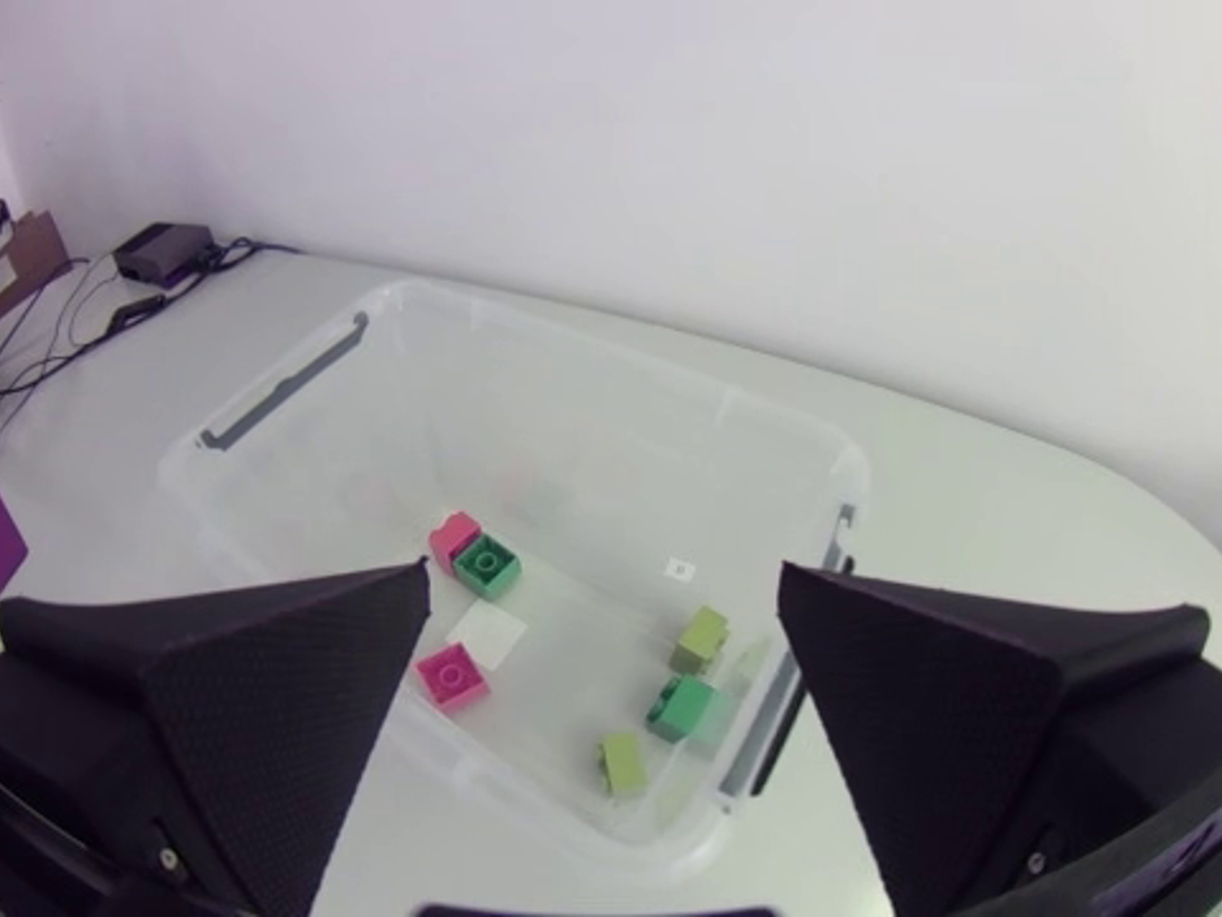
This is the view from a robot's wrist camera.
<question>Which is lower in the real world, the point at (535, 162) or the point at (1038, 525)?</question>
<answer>the point at (1038, 525)</answer>
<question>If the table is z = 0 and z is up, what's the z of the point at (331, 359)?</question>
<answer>158 mm</answer>
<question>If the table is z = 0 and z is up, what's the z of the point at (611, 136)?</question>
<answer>193 mm</answer>
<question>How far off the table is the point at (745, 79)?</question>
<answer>263 mm</answer>
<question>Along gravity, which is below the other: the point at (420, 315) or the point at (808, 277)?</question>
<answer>the point at (808, 277)</answer>
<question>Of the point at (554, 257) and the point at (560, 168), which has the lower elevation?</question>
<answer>the point at (554, 257)</answer>
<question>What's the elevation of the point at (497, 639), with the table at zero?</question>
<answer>0 mm</answer>
